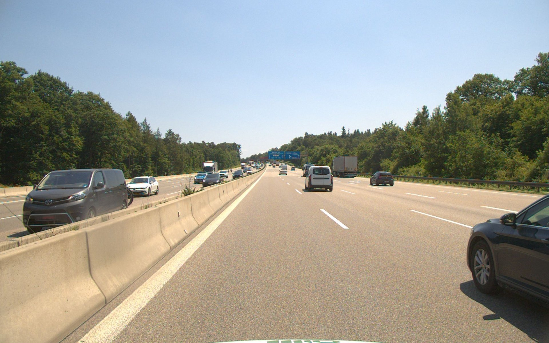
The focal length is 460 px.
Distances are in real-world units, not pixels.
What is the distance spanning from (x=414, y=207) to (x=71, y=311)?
16157mm

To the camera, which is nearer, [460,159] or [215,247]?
[215,247]

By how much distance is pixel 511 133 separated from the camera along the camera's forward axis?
70.7 m

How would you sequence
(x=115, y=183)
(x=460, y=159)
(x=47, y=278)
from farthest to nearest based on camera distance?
(x=460, y=159)
(x=115, y=183)
(x=47, y=278)

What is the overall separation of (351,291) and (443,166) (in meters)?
67.0

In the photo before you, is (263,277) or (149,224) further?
(149,224)

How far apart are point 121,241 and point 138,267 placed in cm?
53

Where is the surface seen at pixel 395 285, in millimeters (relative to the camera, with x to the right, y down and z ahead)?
(1543, 1486, 6145)

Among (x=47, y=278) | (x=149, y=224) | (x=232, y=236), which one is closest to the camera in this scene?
(x=47, y=278)

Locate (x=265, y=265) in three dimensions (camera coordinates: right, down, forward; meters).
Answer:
(-0.22, 1.49, 7.42)

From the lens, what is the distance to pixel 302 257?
8.21 m

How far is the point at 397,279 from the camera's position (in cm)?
659

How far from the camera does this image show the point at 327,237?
1073cm

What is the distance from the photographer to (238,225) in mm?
12873

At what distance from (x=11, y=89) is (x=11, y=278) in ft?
282

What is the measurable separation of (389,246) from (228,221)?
5715 mm

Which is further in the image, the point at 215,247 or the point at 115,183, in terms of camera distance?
the point at 115,183

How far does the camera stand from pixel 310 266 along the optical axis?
7412 mm

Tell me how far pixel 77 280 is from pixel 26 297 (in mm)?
1022

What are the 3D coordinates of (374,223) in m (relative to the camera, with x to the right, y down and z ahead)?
(2.80, 1.52, 13.55)

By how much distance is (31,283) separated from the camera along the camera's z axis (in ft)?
13.0

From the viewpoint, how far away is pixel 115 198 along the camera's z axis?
16577mm

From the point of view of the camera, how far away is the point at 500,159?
54330 mm
